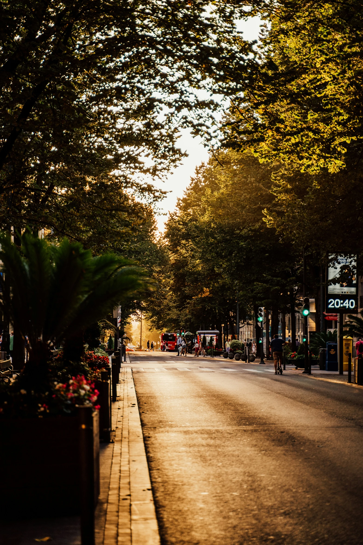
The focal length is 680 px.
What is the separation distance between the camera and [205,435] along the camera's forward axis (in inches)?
425

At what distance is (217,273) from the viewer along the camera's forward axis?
6131 centimetres

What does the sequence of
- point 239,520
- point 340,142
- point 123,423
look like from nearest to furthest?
1. point 239,520
2. point 123,423
3. point 340,142

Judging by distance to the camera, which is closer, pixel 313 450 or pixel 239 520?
pixel 239 520

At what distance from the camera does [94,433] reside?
541cm

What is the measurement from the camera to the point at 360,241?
23.7m

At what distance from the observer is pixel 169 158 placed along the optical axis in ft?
62.5

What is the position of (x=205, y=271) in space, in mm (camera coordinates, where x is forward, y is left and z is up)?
(58688, -2034, 90)

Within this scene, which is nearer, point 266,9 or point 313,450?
point 313,450

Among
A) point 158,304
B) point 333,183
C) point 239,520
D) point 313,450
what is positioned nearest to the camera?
point 239,520

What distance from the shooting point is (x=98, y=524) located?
543 cm

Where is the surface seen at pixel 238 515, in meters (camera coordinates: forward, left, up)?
(5.96, -0.50, -2.12)

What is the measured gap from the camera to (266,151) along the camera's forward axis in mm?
15070

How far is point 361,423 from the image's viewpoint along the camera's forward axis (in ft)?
40.6

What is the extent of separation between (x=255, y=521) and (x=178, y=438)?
4767 millimetres

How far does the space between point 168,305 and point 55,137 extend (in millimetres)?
60332

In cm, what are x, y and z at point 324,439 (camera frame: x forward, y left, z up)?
(1028, -216, -252)

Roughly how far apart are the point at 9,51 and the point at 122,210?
7.43m

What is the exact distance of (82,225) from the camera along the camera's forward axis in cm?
2139

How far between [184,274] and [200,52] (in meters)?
61.7

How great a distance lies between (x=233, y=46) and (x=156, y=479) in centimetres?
895

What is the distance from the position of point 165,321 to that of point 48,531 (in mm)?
74388

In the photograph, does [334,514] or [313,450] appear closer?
[334,514]
